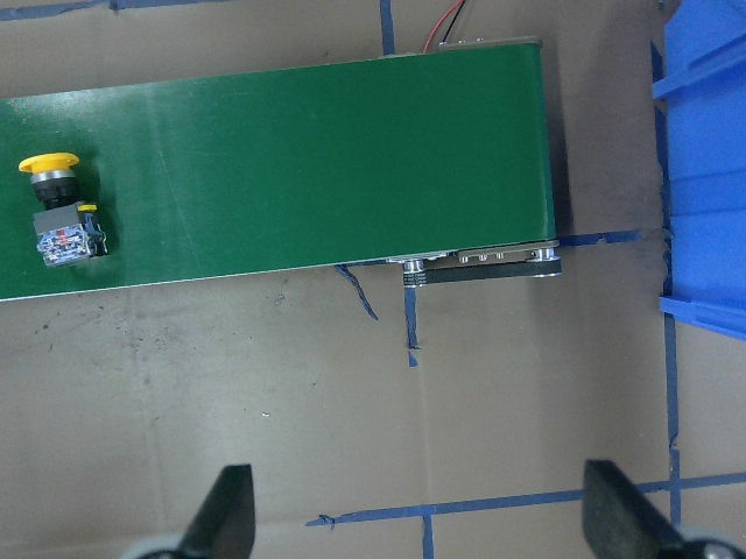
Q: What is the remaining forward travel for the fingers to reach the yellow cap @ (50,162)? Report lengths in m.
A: Approx. 0.250 meters.
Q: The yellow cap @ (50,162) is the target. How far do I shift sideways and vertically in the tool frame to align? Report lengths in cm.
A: Left by 25.1 centimeters, then up by 11.7 centimeters.
